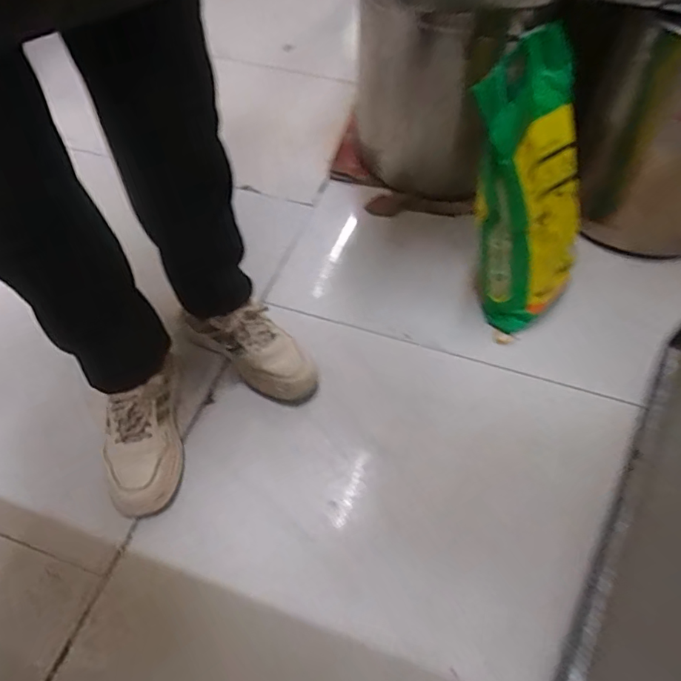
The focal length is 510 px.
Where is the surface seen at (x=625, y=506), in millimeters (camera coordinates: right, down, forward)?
(314, 183, 556)

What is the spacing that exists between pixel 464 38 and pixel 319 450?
2.348 ft

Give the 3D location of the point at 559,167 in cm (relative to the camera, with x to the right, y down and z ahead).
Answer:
(35.1, -27.8, 81.6)

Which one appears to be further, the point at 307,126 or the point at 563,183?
the point at 307,126

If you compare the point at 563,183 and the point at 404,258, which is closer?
the point at 563,183

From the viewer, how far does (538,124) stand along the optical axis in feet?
2.641

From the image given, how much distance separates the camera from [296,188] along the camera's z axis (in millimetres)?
1125

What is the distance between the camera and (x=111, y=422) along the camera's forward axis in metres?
0.744

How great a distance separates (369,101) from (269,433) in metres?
0.669

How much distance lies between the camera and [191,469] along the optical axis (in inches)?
30.97

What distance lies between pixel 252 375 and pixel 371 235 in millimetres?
417

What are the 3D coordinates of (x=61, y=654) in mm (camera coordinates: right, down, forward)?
(-353, 397, 647)

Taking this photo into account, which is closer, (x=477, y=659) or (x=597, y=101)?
(x=477, y=659)

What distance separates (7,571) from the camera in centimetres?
69.5

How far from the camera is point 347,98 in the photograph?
1.191 m

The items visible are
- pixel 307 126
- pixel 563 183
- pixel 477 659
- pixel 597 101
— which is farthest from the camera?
pixel 307 126

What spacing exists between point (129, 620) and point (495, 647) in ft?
1.564

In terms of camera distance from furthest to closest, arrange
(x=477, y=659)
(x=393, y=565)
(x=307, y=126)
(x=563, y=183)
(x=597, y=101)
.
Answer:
1. (x=307, y=126)
2. (x=597, y=101)
3. (x=563, y=183)
4. (x=393, y=565)
5. (x=477, y=659)

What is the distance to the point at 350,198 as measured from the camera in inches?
43.70

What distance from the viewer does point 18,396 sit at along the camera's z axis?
113.4 centimetres

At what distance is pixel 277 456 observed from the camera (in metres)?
0.794

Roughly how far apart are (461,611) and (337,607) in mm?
166

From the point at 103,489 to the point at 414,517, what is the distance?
0.727 meters
